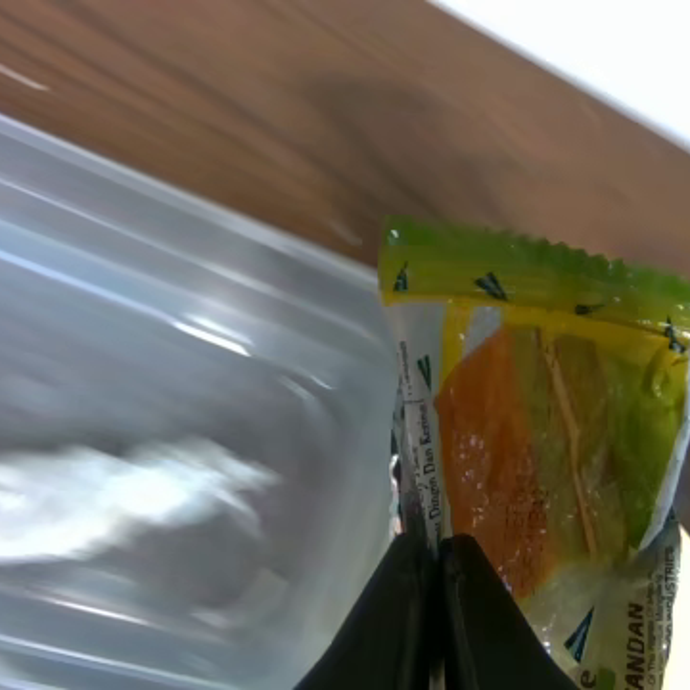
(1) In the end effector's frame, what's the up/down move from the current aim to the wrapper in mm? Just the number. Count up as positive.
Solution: 23
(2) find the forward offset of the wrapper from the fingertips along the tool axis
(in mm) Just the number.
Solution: 34
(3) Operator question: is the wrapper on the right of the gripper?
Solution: yes
